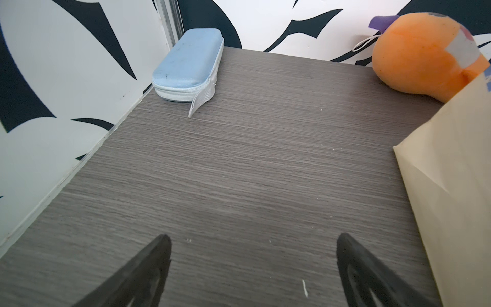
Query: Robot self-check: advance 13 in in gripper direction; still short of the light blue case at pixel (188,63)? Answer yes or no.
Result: no
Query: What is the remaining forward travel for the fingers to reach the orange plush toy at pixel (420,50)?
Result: 20.2 cm
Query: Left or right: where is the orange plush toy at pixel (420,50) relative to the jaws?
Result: right
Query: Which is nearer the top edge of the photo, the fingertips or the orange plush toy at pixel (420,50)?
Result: the orange plush toy at pixel (420,50)
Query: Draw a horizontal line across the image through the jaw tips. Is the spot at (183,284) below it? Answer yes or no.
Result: yes
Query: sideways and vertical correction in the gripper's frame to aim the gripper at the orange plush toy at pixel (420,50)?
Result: right by 23.2 cm, up by 9.4 cm
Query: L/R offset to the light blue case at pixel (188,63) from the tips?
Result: left by 9.2 cm
